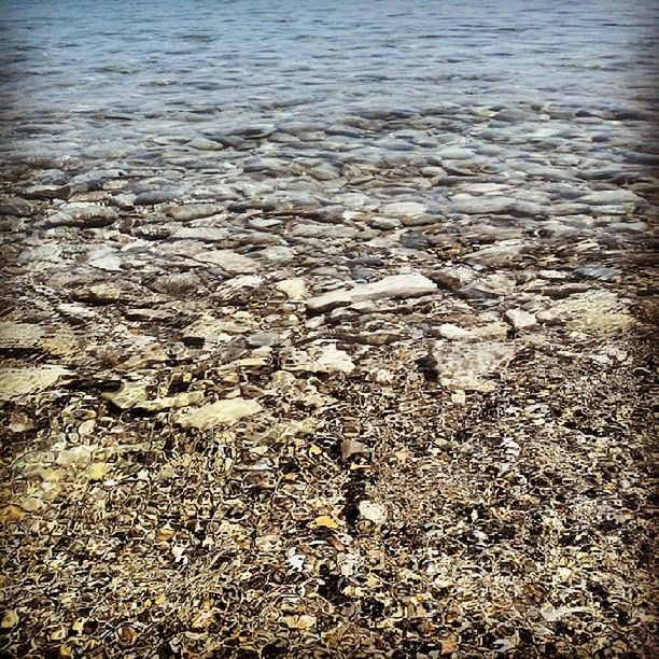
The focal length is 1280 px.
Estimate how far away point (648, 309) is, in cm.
355.3
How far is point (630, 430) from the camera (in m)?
3.03
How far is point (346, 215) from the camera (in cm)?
431.2
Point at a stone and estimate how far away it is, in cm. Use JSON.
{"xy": [374, 292], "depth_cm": 371.6}
